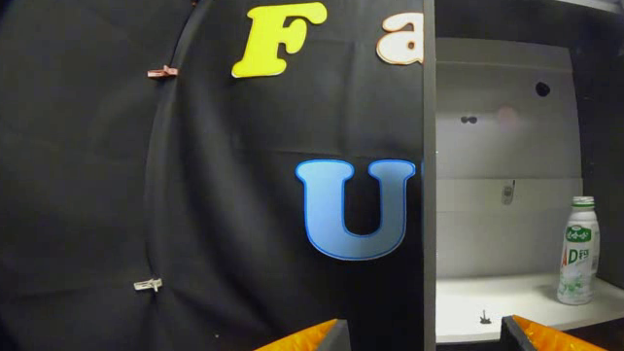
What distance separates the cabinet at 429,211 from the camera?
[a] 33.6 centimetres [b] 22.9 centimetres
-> [a]
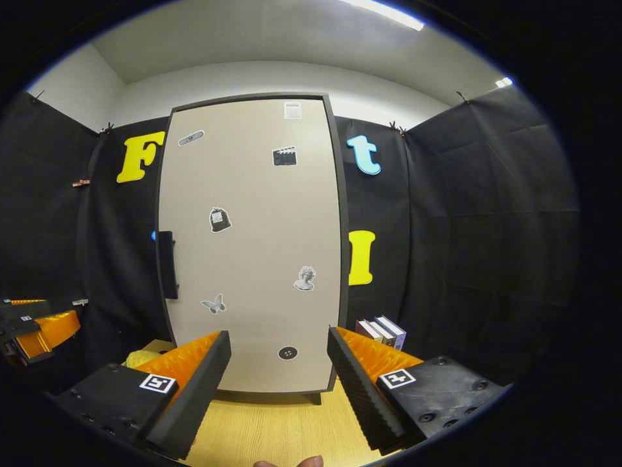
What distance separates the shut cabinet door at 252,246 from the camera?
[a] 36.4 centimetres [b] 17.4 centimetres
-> [a]
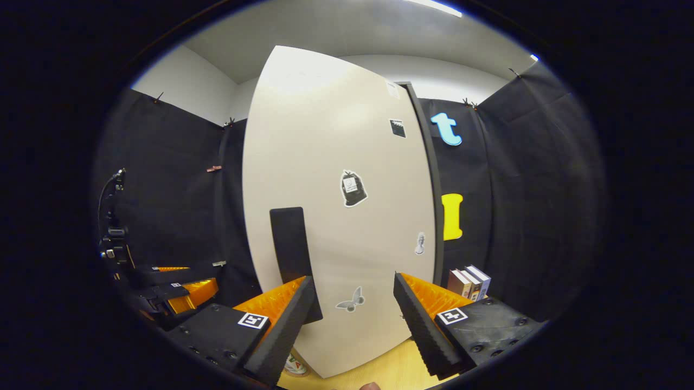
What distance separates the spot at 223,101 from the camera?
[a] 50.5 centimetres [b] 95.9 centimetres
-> [b]
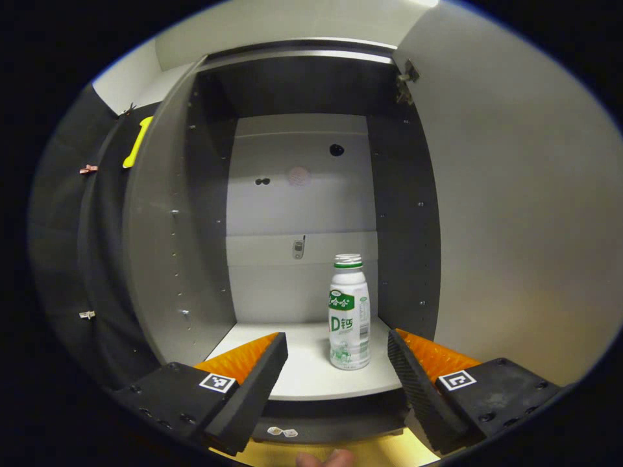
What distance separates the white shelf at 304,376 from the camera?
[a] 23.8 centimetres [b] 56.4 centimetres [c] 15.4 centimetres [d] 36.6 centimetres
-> [a]
